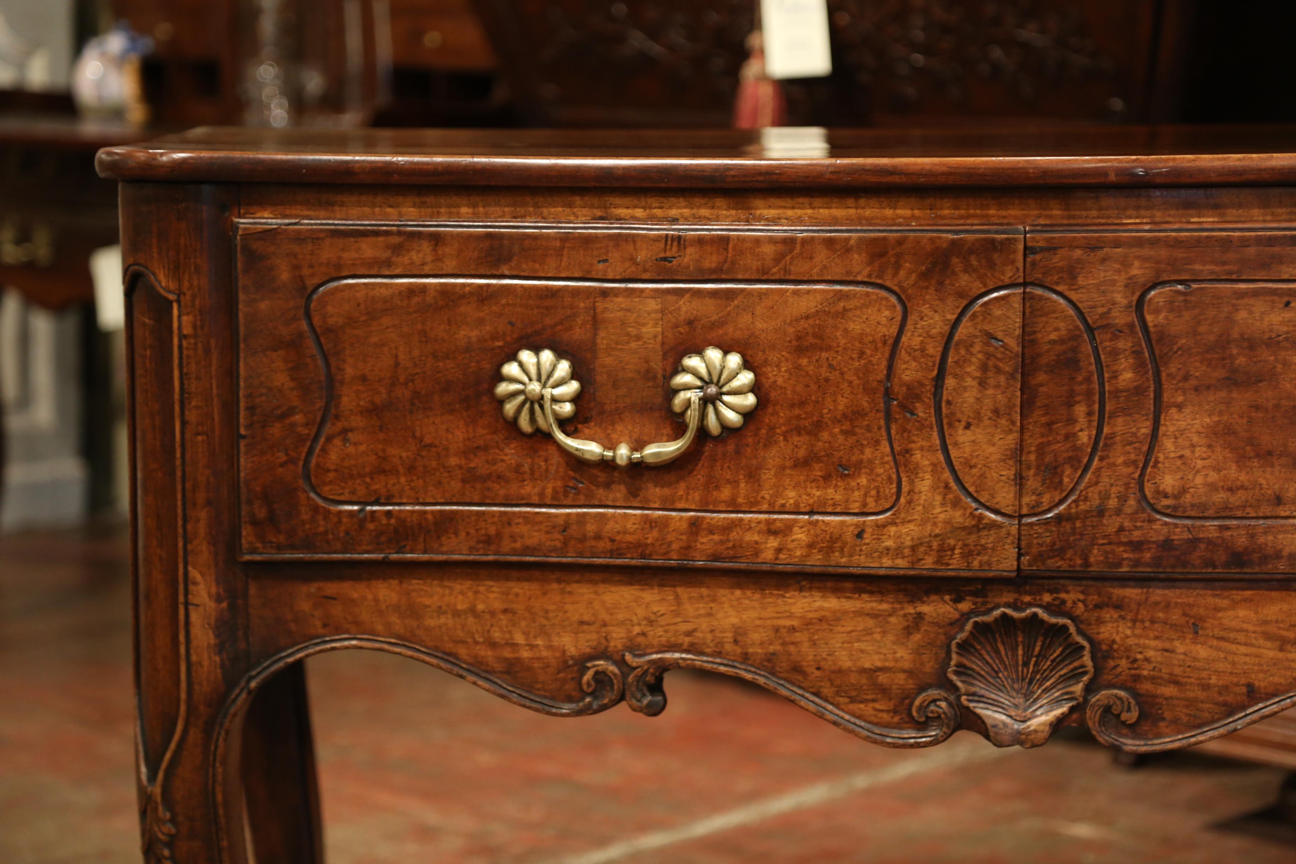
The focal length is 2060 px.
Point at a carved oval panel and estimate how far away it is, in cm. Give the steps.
Location: (1058, 402)
Edge pixels: (1053, 513), (1060, 293)
Size in the image = sqrt((1060 - 1053)^2 + (513 - 293)^2) = 220 px
Physical size: about 11.9 cm
Distance = focal length * physical size / size in the image = 2060 * 11.9 / 220 = 111.4 cm
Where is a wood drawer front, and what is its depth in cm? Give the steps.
Location: (626, 328)
Edge pixels: (244, 386), (1015, 399)
Size in the image = sqrt((1015 - 244)^2 + (399 - 386)^2) = 771 px
Physical size: about 42.7 cm
Distance = focal length * physical size / size in the image = 2060 * 42.7 / 771 = 114.1 cm
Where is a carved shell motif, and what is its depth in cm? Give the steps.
Location: (1020, 673)
Edge pixels: (950, 655), (1085, 687)
Size in the image = sqrt((1085 - 950)^2 + (687 - 655)^2) = 139 px
Physical size: about 7.7 cm
Distance = focal length * physical size / size in the image = 2060 * 7.7 / 139 = 114.1 cm
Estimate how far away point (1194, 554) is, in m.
1.119
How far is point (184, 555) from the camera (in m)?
1.173
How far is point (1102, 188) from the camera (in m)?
1.093
